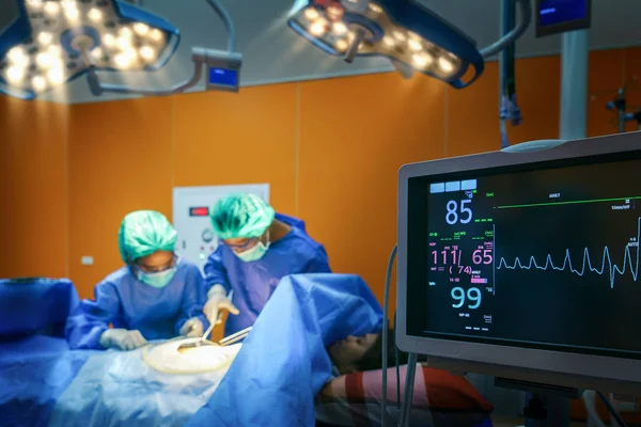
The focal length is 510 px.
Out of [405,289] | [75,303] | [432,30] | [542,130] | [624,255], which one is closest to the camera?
[624,255]

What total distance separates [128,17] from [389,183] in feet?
7.41

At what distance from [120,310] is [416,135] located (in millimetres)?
2117

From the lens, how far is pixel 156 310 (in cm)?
240

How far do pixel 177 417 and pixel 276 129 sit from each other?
2576mm

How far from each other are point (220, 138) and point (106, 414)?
2632 mm

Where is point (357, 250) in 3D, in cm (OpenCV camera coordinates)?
(25, 25, 351)

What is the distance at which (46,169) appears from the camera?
417cm

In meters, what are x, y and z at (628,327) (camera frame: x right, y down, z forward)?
(0.44, 0.16, 0.72)

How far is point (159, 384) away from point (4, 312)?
2.49ft

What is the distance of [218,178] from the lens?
3889 millimetres

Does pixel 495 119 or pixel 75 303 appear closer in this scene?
pixel 75 303

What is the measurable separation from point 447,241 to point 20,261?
13.4 feet

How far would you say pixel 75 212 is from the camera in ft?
13.9

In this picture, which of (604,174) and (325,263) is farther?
(325,263)

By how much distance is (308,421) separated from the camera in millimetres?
1290

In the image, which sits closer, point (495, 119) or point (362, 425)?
point (362, 425)

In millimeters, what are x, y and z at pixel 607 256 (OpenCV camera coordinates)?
(422, 64, 750)

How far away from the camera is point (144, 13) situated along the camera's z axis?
1519 mm

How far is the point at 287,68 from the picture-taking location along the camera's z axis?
3578 millimetres

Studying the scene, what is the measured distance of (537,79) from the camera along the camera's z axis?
319cm

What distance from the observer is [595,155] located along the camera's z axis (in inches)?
29.8

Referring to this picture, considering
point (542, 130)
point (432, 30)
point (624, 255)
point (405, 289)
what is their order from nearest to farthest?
1. point (624, 255)
2. point (405, 289)
3. point (432, 30)
4. point (542, 130)
